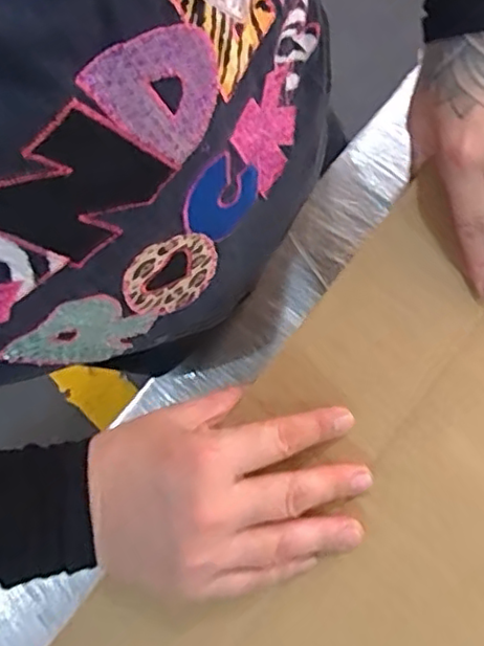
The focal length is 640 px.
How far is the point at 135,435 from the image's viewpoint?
14.12 inches

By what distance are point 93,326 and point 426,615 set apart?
0.790ft

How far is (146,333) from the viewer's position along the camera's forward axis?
35.6 cm

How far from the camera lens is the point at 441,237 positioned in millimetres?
373

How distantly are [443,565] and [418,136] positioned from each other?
24.1cm

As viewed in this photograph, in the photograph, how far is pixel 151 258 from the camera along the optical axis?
0.301 meters

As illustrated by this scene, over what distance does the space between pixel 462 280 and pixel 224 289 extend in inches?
5.52

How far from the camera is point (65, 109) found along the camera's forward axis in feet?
0.671

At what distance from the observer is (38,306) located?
0.281 metres

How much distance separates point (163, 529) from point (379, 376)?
14.0 cm

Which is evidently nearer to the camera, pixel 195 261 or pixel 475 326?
pixel 195 261

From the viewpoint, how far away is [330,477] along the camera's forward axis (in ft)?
1.210

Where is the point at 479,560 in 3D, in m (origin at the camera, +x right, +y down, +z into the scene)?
(0.132, 0.127, 0.377)

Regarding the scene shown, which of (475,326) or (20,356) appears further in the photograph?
(475,326)

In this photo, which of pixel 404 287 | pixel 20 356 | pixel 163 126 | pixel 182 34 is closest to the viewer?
pixel 182 34

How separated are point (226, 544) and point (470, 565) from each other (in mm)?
139

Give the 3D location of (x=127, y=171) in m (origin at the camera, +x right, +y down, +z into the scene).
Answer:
(-0.044, -0.059, 0.245)

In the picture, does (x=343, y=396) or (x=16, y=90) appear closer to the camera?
(x=16, y=90)

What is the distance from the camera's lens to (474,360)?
375 mm

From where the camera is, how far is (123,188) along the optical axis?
252 mm

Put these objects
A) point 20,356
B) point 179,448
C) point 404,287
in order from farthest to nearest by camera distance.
point 404,287, point 179,448, point 20,356

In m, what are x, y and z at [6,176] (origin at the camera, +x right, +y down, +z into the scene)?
(-0.076, -0.048, 0.212)

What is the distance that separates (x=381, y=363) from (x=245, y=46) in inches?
8.14
